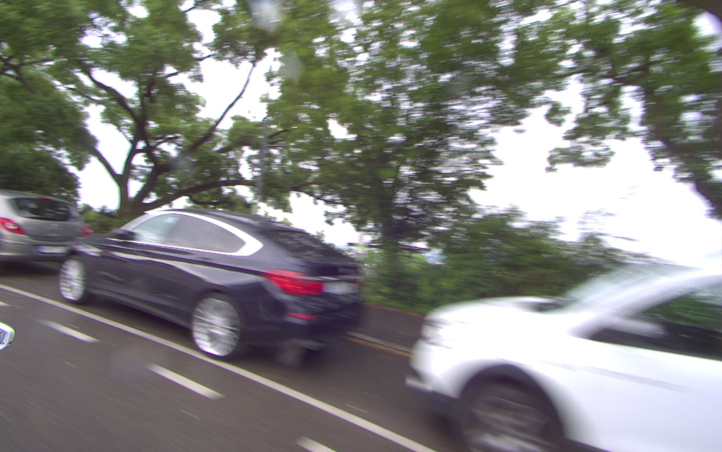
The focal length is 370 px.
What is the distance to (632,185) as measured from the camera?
229 inches

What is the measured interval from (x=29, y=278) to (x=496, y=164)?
398 inches

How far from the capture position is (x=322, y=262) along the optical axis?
13.6ft

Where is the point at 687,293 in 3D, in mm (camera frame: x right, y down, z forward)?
(1882, 320, 2147)

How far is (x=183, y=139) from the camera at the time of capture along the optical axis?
792 inches

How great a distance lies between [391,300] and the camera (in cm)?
771

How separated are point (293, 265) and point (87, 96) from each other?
16.1m

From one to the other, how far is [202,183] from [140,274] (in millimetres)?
14954

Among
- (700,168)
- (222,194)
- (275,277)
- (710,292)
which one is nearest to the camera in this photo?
(710,292)

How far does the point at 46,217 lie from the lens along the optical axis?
21.9 feet

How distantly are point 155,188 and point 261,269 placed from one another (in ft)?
46.9

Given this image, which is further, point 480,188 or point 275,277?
point 480,188

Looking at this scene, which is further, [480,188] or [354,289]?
[480,188]

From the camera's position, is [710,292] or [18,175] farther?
[18,175]

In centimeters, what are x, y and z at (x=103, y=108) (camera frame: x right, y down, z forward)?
(-1039, -492, 1488)

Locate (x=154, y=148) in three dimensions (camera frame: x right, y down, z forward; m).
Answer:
(-8.85, -3.58, 15.77)

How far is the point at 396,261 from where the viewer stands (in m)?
8.44

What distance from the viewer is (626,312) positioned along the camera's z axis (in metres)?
2.26

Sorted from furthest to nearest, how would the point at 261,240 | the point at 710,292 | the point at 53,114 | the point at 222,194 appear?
the point at 222,194 → the point at 53,114 → the point at 261,240 → the point at 710,292

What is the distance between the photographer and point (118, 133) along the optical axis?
18488 mm

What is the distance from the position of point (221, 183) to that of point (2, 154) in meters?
7.80

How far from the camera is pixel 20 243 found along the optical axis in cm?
654

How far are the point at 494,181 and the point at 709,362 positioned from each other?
687cm
